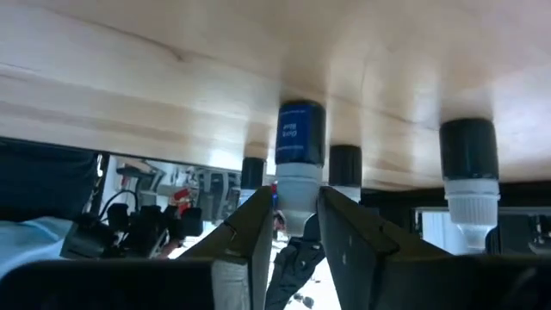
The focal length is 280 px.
1. Give me the range from the camera to the point at (x=349, y=164).
155 millimetres.
2. From the camera, how far is the point at (x=256, y=176)?
206 millimetres.
3. Which one is more in the foreground, the point at (x=121, y=132) or the point at (x=235, y=219)?
The point at (x=235, y=219).
4. Quick sanity check: the point at (x=330, y=24) more than 100 millimetres out from the camera? True or false?
False.
